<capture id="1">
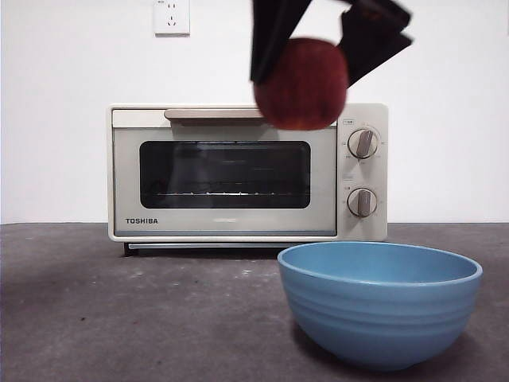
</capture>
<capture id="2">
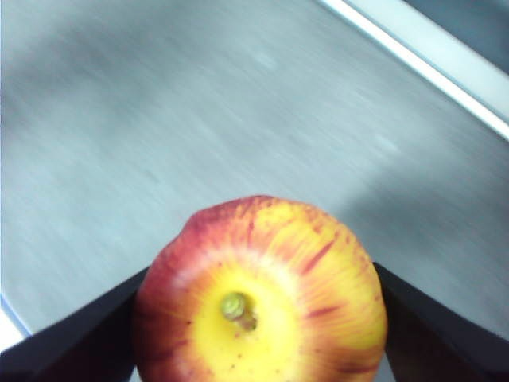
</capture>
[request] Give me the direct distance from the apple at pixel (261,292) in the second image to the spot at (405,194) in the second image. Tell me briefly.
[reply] I'd say 21.4 centimeters.
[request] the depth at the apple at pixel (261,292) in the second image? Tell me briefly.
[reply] 8.3 centimeters or so.
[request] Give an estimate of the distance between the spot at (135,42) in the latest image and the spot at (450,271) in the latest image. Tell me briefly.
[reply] I'd say 31.5 centimeters.
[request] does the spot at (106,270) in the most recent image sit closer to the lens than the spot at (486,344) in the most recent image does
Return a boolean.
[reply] False
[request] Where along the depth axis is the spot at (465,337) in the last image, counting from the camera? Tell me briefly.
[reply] The camera is 7.6 centimeters from the spot at (465,337) in the last image.
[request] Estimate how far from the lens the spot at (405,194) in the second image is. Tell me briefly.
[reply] Looks like 26.7 centimeters.
